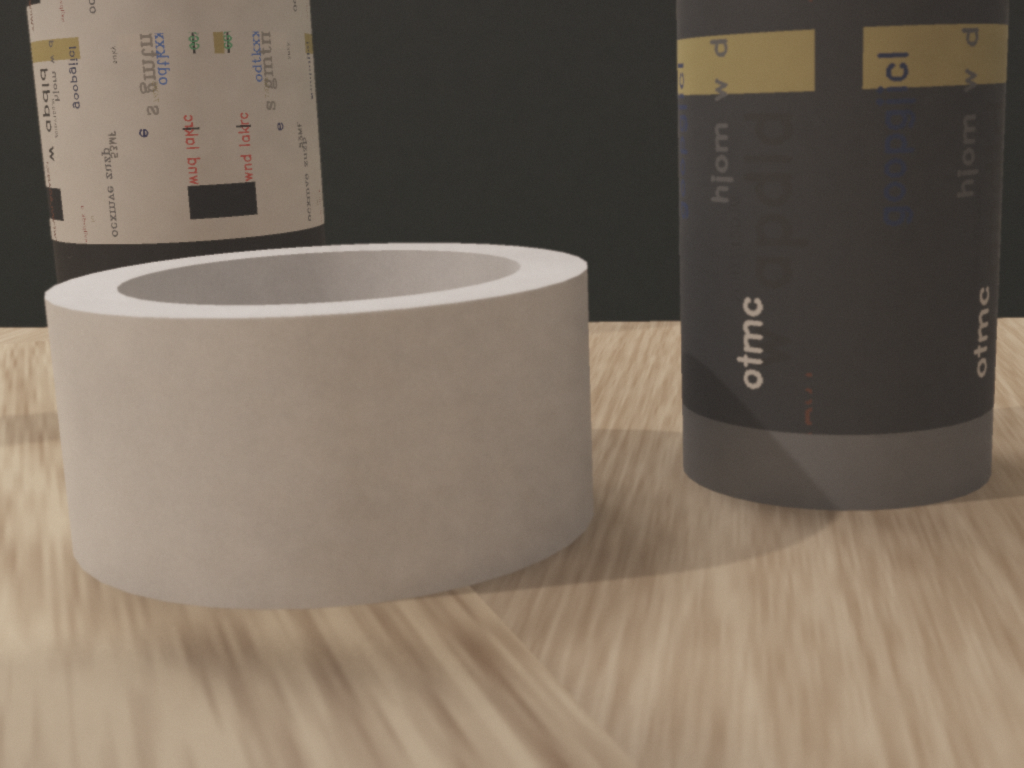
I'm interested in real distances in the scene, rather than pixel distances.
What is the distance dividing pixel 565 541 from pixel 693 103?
8.9 cm

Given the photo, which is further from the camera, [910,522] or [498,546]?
[910,522]

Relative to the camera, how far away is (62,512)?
28.0cm

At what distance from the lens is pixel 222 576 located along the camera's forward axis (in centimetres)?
22.2

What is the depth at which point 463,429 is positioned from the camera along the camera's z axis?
0.22m

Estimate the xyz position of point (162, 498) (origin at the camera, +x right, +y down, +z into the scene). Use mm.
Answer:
(-57, 19, 223)

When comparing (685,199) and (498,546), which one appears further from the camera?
(685,199)

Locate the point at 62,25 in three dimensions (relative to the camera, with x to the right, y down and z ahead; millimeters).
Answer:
(-133, -106, 405)

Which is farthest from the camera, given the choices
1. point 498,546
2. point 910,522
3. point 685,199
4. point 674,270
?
point 674,270

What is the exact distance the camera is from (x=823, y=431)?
26.0 cm

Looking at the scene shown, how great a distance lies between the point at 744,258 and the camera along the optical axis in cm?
26.1

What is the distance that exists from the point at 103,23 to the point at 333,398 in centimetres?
23.2

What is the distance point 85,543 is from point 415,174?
542mm

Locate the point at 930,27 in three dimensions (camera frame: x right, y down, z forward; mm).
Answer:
(75, -64, 244)

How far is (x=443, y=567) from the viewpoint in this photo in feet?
0.74

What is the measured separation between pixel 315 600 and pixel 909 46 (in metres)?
0.14

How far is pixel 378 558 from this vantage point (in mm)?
222

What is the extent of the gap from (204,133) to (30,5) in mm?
69

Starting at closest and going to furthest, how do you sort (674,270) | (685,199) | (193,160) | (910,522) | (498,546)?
1. (498,546)
2. (910,522)
3. (685,199)
4. (193,160)
5. (674,270)

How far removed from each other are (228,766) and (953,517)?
147mm

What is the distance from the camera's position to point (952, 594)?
0.716ft

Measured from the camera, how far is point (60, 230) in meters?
0.43

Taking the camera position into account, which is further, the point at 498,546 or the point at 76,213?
the point at 76,213
